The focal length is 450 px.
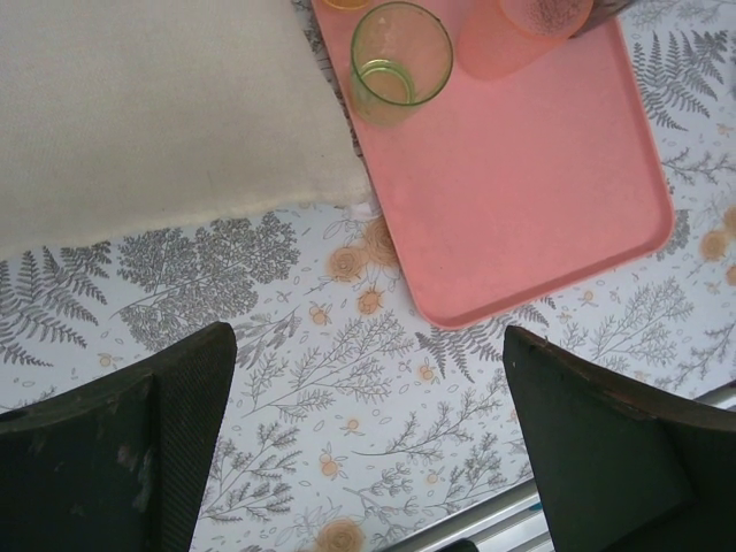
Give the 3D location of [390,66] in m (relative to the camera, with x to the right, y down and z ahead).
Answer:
(0.023, -0.180, 0.383)

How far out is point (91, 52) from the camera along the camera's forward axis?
0.226 metres

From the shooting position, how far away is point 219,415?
0.439ft

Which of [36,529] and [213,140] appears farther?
[213,140]

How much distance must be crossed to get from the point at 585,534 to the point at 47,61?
0.958 feet

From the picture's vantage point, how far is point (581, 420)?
9.3cm

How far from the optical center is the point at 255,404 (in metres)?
0.379

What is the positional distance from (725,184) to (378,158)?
0.355 metres

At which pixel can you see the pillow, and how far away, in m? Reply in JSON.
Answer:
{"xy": [150, 104], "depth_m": 0.242}

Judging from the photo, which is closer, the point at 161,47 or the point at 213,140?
the point at 161,47

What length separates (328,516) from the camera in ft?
1.279

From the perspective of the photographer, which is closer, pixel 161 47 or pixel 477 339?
pixel 161 47

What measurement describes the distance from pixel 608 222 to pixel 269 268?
0.318 m

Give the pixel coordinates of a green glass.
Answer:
(397, 62)

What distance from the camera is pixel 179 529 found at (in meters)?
0.107

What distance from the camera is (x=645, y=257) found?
0.435 m

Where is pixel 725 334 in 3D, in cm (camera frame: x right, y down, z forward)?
(36.5, 5.8, 44.9)

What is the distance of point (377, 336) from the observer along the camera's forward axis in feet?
1.295

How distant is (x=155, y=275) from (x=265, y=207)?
0.410 feet
